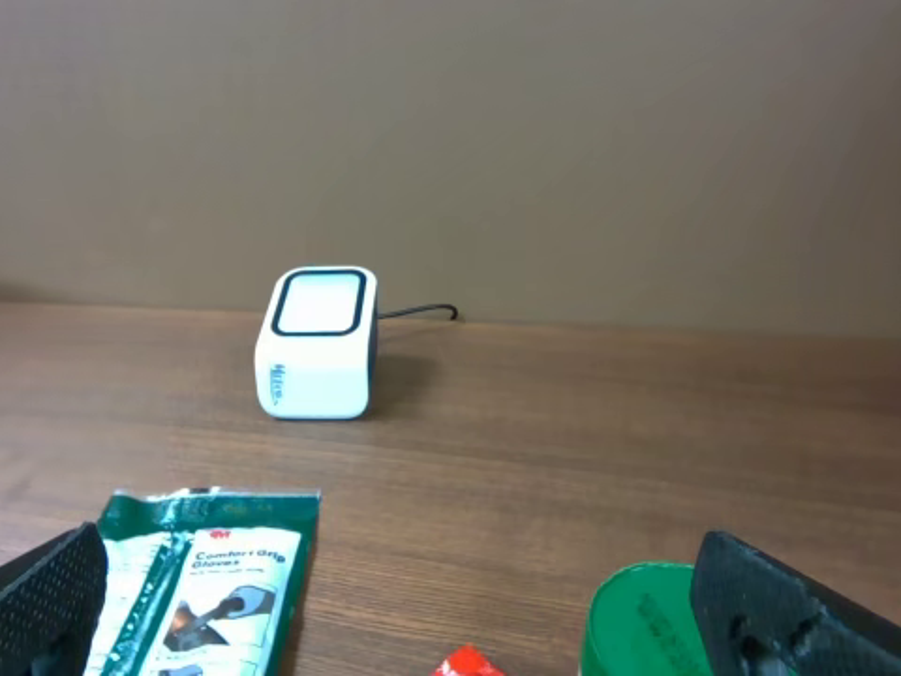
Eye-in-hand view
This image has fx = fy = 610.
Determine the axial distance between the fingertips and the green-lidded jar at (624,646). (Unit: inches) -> 2.5 in.
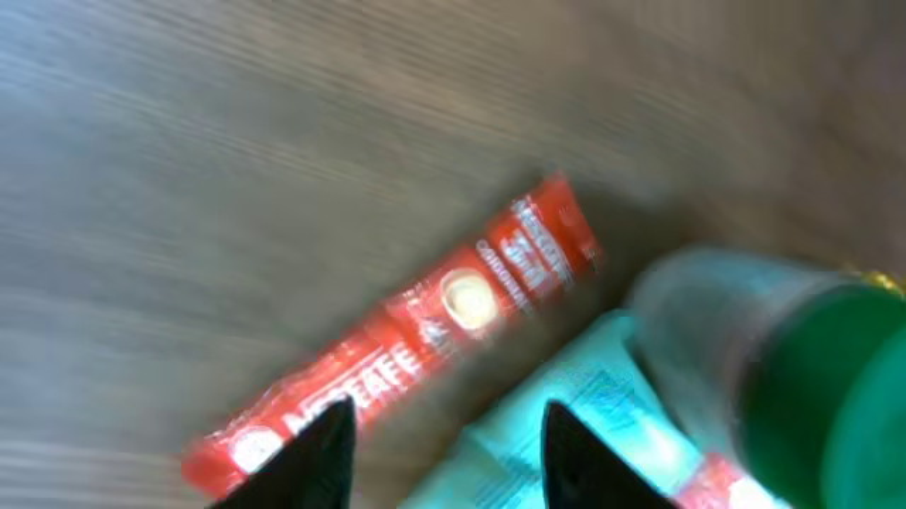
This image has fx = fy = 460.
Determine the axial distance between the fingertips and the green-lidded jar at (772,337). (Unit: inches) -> 1.2 in.
